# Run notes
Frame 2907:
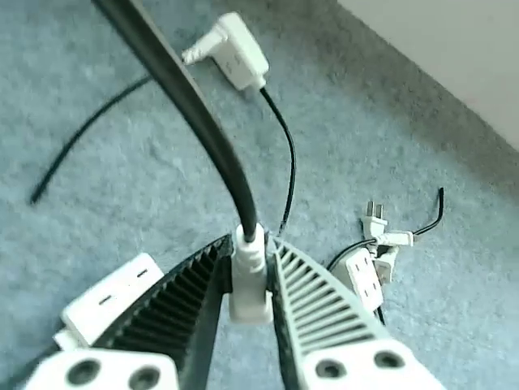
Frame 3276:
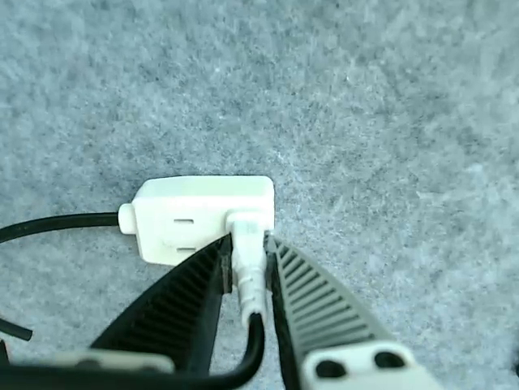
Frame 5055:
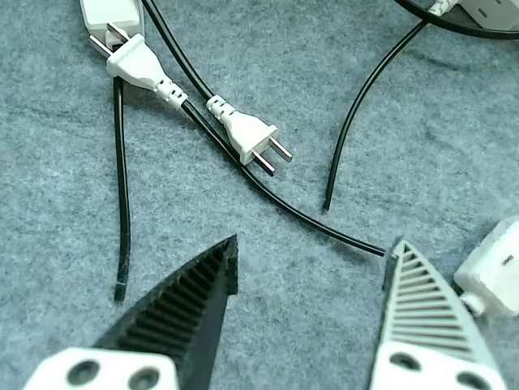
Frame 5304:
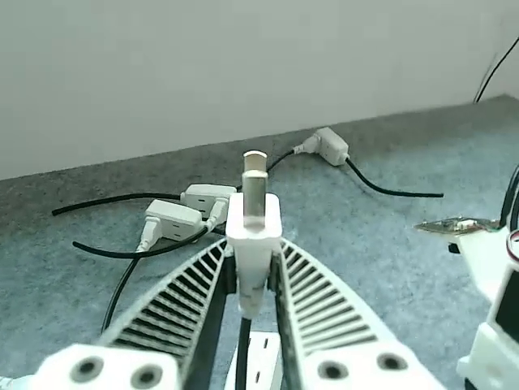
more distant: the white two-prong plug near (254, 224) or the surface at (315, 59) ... surface at (315, 59)
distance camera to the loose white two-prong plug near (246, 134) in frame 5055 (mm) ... 184
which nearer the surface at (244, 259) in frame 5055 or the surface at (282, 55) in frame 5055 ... surface at (244, 259) in frame 5055
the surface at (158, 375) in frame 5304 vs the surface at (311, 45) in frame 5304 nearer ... surface at (158, 375) in frame 5304
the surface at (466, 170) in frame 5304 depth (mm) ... 468
